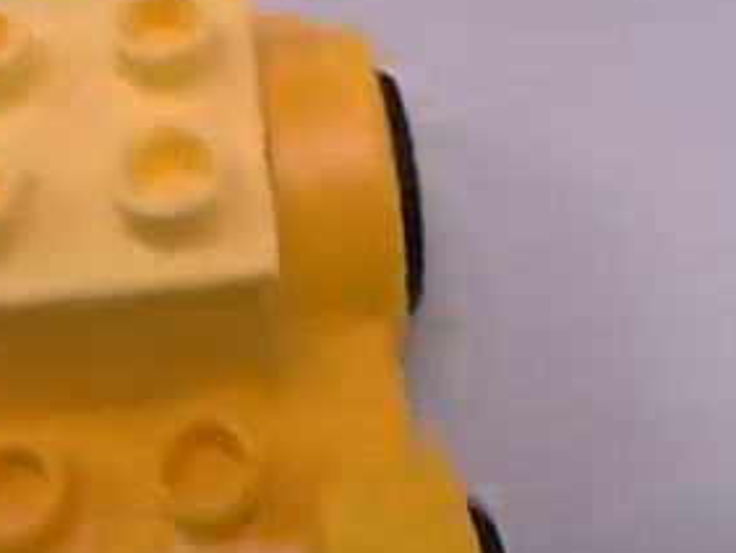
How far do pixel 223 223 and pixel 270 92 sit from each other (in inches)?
0.73

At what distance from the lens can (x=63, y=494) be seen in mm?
85

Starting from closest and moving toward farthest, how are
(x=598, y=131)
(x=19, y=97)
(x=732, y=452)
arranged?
(x=19, y=97)
(x=732, y=452)
(x=598, y=131)

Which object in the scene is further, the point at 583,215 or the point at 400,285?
the point at 583,215

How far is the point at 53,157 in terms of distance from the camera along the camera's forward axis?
87 mm

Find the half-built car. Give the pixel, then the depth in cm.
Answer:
[118, 384], 9.1 cm

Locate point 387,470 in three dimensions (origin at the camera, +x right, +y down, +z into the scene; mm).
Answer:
(1, 14, 80)

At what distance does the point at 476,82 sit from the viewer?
0.139 m

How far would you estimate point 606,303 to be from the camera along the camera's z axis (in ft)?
0.398

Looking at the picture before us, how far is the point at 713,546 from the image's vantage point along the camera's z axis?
0.107 metres

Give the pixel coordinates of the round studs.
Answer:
(212, 476)

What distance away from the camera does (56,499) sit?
0.084 metres

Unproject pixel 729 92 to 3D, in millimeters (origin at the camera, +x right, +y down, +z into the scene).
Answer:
(48, -25, 138)

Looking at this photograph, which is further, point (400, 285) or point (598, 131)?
point (598, 131)

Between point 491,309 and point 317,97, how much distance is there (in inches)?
1.45

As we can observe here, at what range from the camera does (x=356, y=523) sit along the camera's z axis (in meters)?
0.076

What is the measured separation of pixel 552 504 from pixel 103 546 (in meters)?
0.047

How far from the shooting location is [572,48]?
142 mm
